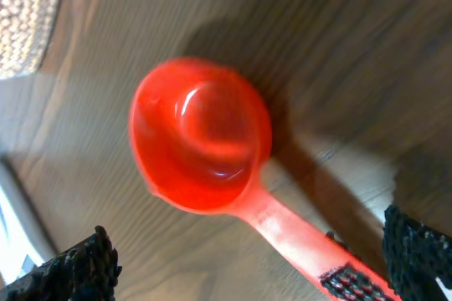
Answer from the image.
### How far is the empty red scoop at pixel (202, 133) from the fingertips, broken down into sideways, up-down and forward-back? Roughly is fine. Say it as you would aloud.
Left by two centimetres, up by two centimetres and forward by six centimetres

